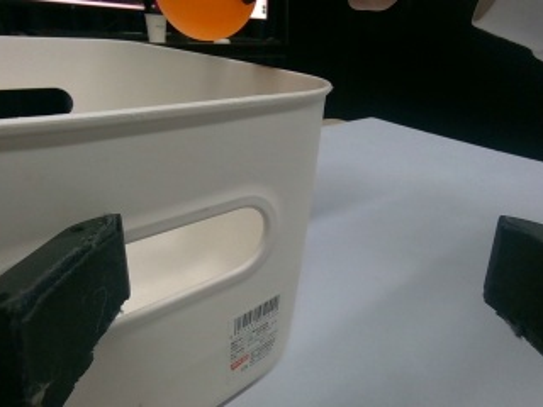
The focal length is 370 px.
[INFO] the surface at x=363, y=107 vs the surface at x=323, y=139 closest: The surface at x=323, y=139
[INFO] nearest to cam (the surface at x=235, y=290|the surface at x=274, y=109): The surface at x=274, y=109
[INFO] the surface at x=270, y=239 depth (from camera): 15.8 centimetres
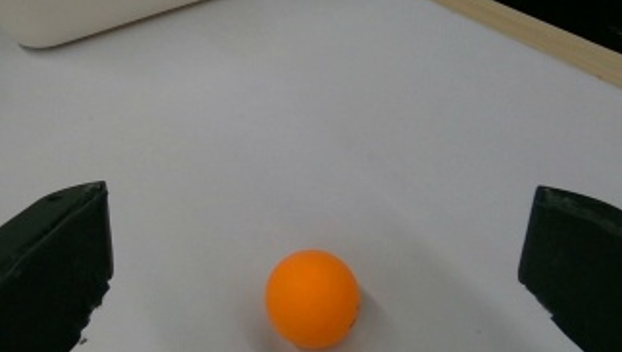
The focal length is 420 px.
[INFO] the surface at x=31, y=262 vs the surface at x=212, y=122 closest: The surface at x=31, y=262
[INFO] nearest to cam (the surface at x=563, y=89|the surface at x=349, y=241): The surface at x=349, y=241
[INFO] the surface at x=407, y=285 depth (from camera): 20.6 centimetres
